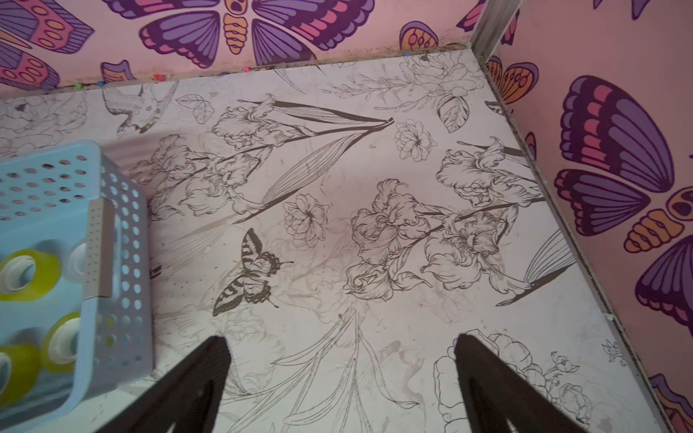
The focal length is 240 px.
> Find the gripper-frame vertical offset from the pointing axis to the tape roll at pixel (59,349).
119 millimetres down
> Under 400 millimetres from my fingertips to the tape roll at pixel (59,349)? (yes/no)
yes
